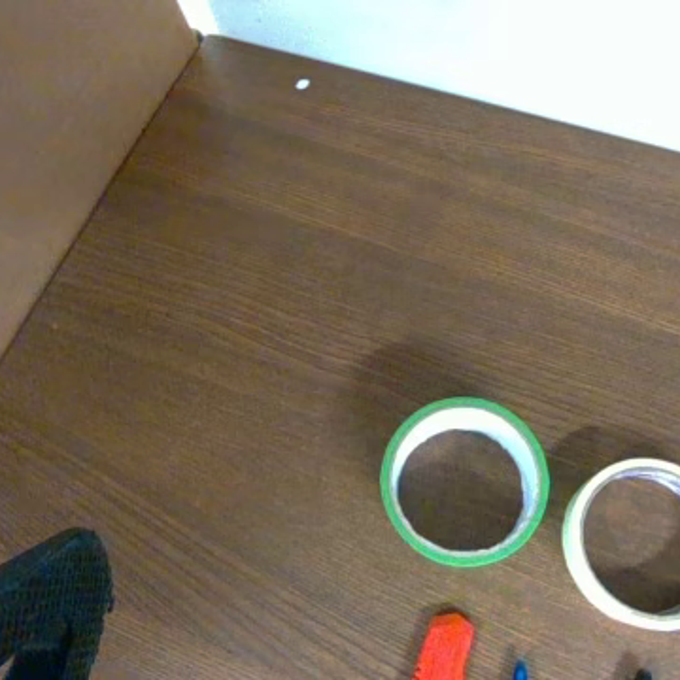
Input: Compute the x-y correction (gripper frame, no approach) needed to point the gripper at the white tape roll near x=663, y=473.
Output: right: 148 mm / down: 154 mm
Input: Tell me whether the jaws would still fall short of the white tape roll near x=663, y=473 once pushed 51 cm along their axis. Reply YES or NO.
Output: NO
